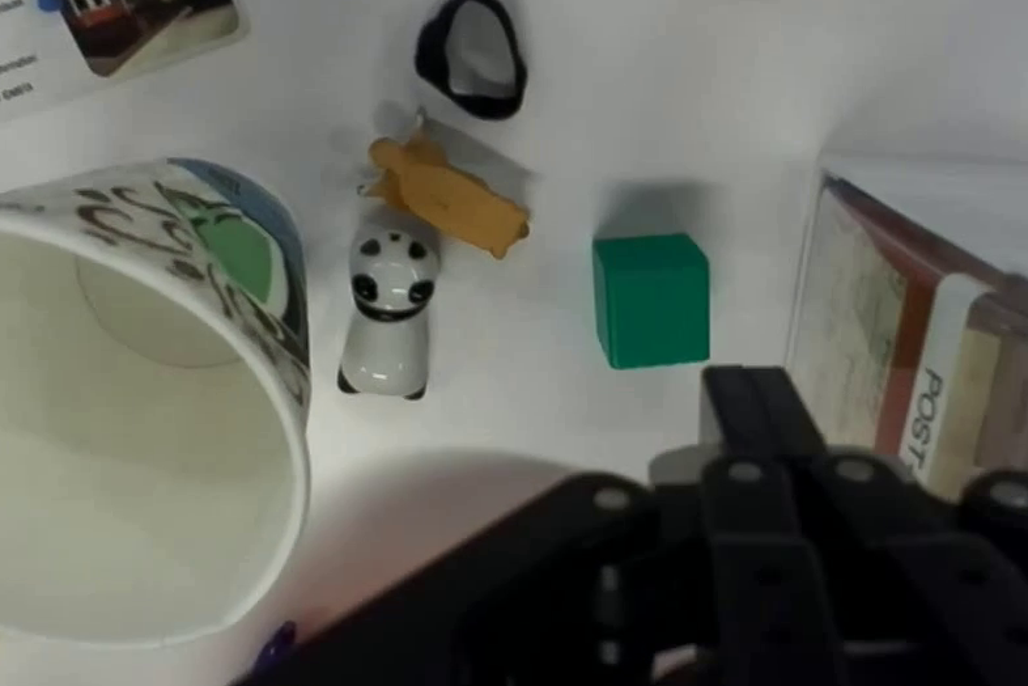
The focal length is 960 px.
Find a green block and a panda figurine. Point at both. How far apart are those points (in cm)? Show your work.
Green block: pixel (650, 269), depth ≈ 26.7 cm
Panda figurine: pixel (394, 259), depth ≈ 26.6 cm
Offset across the image ≈ 7.1 cm
Depth offset = 26.7 - 26.6 = 0.1 cm
Straight-line distance = √(offset across the image² + depth offset²) = √(7.1² + 0.1²) = 7.1 cm
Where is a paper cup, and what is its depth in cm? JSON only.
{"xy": [28, 358], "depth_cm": 23.3}
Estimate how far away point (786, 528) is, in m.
0.112
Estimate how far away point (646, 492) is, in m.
0.122
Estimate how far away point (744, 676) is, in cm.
8.2
